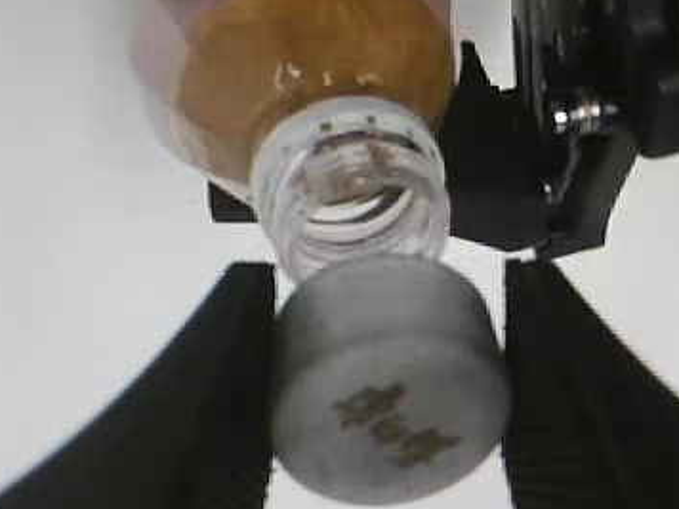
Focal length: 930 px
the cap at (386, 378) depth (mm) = 105
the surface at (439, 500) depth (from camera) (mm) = 546
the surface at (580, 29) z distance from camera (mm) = 167
